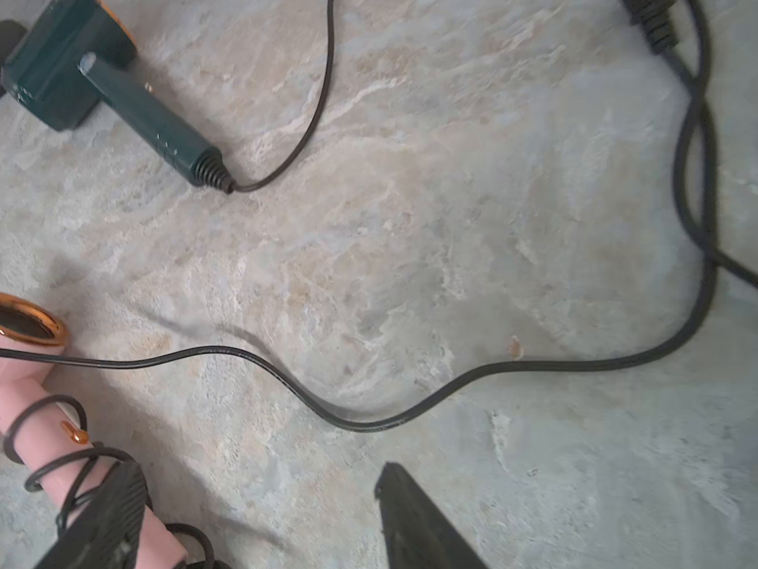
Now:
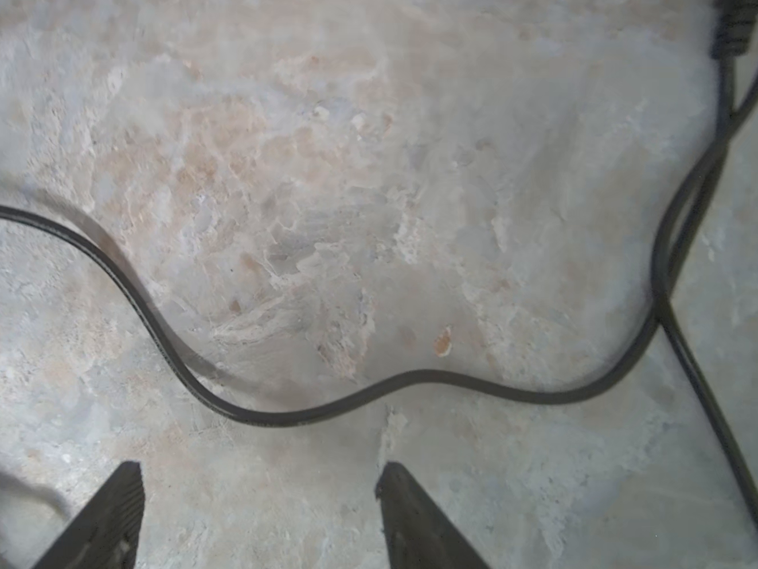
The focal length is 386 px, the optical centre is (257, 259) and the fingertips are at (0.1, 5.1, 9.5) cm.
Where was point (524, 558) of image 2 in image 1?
[694, 526]
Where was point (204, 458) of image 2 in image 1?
[359, 485]
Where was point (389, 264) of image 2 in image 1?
[446, 306]
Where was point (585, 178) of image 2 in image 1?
[584, 184]
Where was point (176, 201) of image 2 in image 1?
[291, 318]
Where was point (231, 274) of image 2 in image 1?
[338, 350]
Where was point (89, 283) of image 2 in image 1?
[257, 384]
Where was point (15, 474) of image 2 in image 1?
[243, 521]
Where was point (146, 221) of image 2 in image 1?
[278, 336]
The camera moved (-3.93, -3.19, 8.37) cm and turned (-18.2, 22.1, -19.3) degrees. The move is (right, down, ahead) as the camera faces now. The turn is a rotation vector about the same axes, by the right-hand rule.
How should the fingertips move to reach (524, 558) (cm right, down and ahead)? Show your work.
In image 1: (694, 526)
Lens distortion: small
Without the rotation = (694, 526) rotated by (18.2, -22.1, 19.3) degrees = (363, 399)
Parallax in x = 363 - 524 = -161 px
Pixels from centre = 363 - 257 = 106 px
Depth = (focal length · move right - pixels from centre · move ahead) / parallax = (386 · (-3.93) - 106 · 8.37) / (-161) = (-1516.98 - 887.22) / (-161) = -2404.2 / (-161) = 14.9 cm
Right of the camera ≈ 10.4 cm
Down from the camera ≈ 10.7 cm
Offset = (right, down, depth) - fingertips = (10.4, 10.7, 14.9) - (0.1, 5.1, 9.5) = (10.3, 5.6, 5.4) cm
Between the fingers? no
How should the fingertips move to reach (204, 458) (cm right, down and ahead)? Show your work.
In image 1: (359, 485)
Lens distortion: small
Without the rotation = (359, 485) rotated by (18.2, -22.1, 19.3) degrees = (154, 338)
Parallax in y = 338 - 458 = -120 px
Pixels from centre = 338 - 259 = 79 px
Depth = (focal length · move down - pixels from centre · move ahead) / parallax = (386 · (-3.19) - 79 · 8.37) / (-120) = (-1231.34 - 661.23) / (-120) = -1892.57 / (-120) = 15.8 cm
Right of the camera ≈ -2.1 cm
Down from the camera ≈ 7.6 cm
Offset = (right, down, depth) - fingertips = (-2.1, 7.6, 15.8) - (0.1, 5.1, 9.5) = (-2.2, 2.5, 6.3) cm
Between the fingers? no
